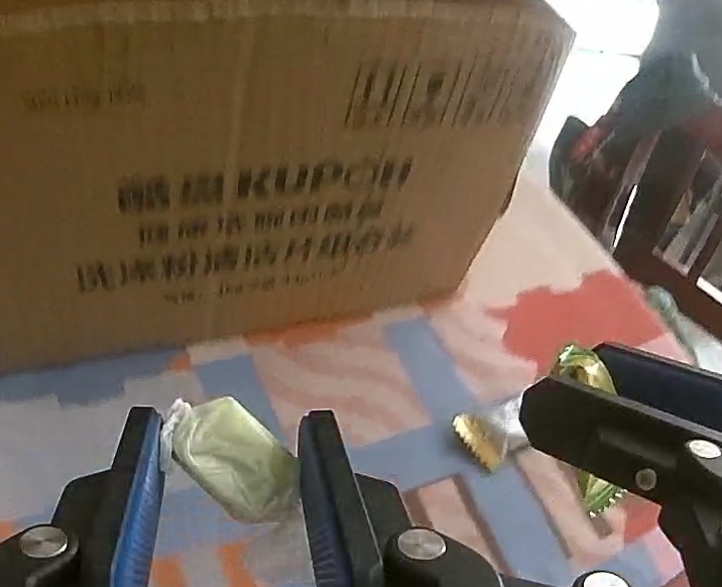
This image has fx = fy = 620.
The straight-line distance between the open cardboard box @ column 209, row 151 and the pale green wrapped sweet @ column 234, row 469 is 10.0 centimeters.
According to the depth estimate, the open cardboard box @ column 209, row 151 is 17.3 centimeters from the camera.
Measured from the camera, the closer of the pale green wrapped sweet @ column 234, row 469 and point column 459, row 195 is the pale green wrapped sweet @ column 234, row 469.
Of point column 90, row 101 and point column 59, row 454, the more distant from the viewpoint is point column 59, row 454.
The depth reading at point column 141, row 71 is 14.3 centimeters.
